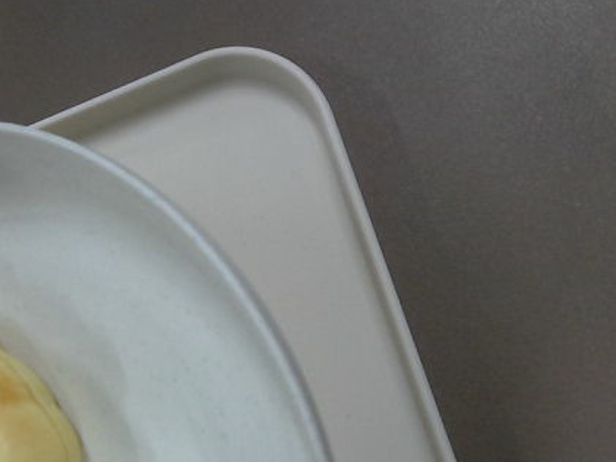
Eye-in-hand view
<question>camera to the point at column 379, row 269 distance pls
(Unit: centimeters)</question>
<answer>20.7</answer>
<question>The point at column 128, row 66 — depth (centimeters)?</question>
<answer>23.8</answer>
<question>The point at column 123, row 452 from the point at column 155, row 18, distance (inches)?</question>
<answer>5.7</answer>
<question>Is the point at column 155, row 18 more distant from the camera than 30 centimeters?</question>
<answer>Nope.</answer>
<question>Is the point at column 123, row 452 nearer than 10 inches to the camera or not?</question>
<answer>Yep.</answer>
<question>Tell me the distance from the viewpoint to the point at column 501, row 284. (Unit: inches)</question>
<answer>8.2</answer>
